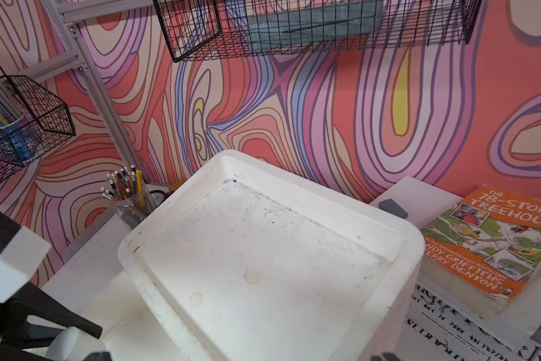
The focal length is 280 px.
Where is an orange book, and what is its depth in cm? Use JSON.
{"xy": [496, 239], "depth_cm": 38.3}
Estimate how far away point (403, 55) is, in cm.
45.2
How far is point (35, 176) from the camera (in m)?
0.684
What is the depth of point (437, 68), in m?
0.442
